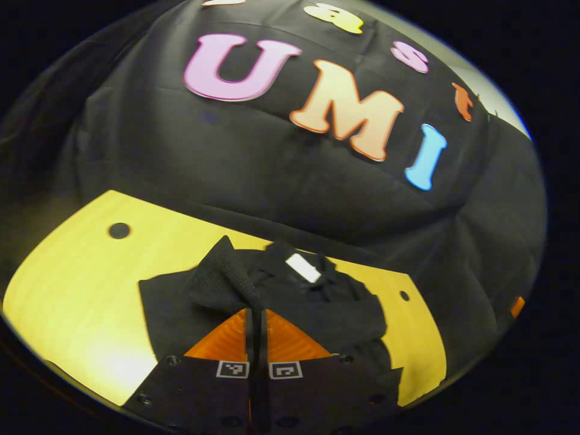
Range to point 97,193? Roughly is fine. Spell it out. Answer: four hundred sixty-six millimetres
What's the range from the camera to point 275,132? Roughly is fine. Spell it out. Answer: four hundred sixty-nine millimetres
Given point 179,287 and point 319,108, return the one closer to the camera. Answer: point 179,287
